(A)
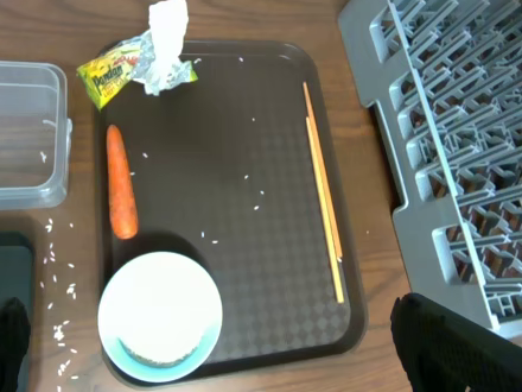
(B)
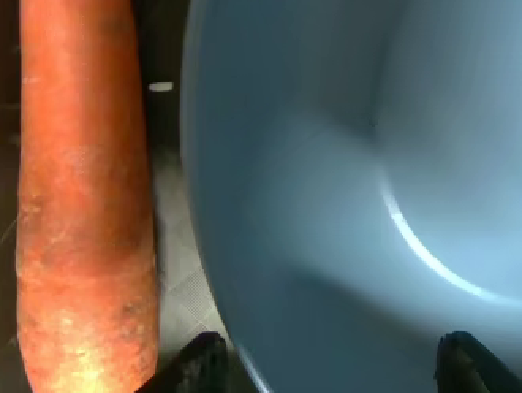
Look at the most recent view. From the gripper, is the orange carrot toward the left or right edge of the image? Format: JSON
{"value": "left"}
